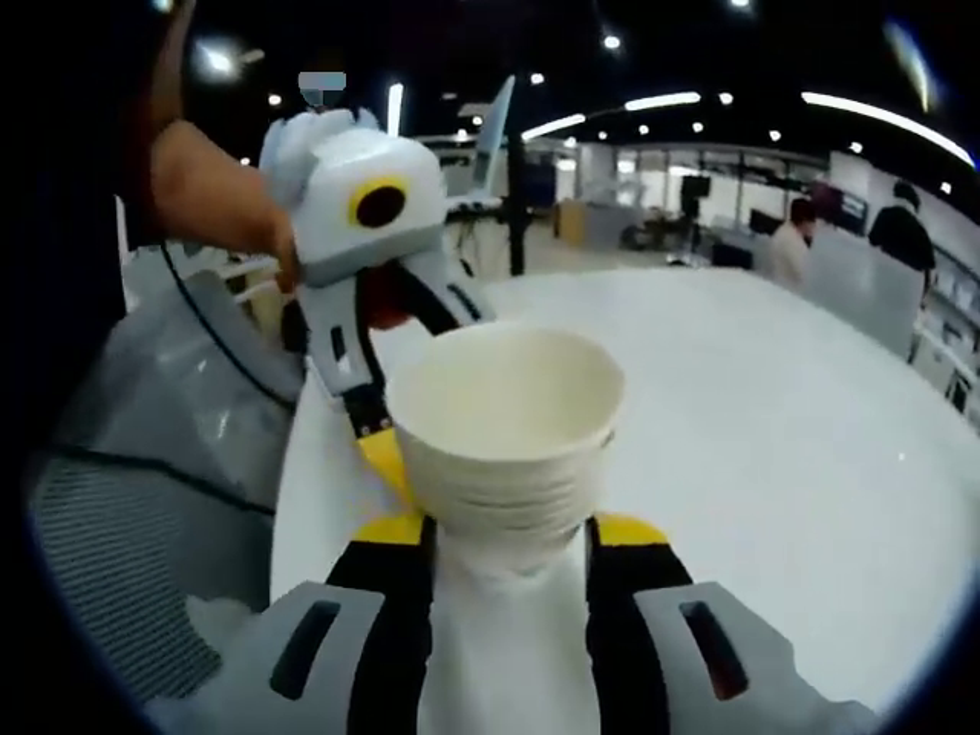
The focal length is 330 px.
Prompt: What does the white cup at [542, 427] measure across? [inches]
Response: 2

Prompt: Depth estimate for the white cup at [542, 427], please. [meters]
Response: 0.08

